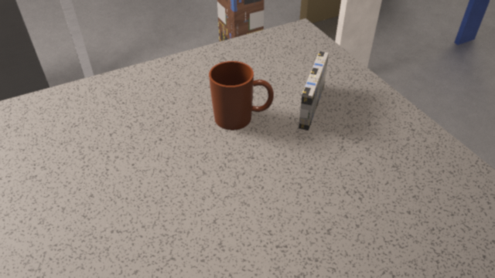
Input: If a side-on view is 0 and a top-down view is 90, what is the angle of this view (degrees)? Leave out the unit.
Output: 44
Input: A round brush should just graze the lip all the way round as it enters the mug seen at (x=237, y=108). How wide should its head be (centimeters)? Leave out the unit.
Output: 7
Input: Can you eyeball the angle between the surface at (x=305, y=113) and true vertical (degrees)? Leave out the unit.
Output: 0
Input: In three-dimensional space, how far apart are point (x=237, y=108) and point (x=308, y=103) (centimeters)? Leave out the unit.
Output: 12
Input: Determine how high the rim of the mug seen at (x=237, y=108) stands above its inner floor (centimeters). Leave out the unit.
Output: 9
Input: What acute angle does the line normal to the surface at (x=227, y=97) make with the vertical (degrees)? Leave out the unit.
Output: 88
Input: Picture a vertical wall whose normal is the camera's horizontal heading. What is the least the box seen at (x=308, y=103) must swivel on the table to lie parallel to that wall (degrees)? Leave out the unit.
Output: 71
